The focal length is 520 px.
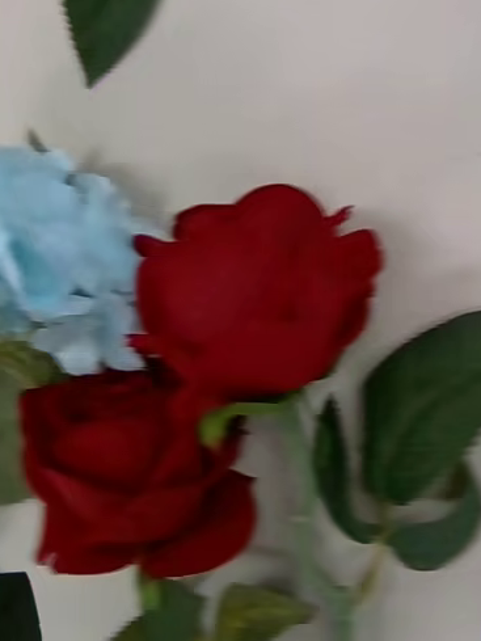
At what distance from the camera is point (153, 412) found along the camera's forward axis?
17.1cm

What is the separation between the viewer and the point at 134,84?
0.23m

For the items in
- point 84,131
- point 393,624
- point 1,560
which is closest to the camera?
point 393,624

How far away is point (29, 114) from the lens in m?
0.26

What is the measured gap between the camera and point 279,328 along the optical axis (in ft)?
0.47

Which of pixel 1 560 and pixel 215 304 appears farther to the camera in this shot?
pixel 1 560

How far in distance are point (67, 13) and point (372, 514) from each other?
0.24 metres

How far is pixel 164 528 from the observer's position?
18.2 cm

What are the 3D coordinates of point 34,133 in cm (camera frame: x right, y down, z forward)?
(-10.3, -9.4, 26.0)

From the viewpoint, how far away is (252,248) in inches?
5.67

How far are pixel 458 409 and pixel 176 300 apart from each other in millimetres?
96

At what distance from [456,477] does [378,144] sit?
11.7cm

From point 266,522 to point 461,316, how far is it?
11.8 cm

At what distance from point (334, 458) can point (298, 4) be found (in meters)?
0.17

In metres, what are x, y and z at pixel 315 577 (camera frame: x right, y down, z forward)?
(0.031, 0.105, 0.207)

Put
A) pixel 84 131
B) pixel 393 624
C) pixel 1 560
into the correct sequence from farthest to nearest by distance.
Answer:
pixel 1 560, pixel 84 131, pixel 393 624

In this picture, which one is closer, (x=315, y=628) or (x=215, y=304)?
(x=215, y=304)

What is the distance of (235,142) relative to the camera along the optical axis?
0.20 meters

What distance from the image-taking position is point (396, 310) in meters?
0.18

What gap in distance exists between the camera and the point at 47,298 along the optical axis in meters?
0.16

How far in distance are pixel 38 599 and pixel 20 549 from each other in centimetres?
3.1

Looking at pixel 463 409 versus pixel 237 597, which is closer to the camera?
pixel 463 409

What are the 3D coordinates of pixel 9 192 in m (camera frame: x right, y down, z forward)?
(-0.072, -0.040, 0.162)
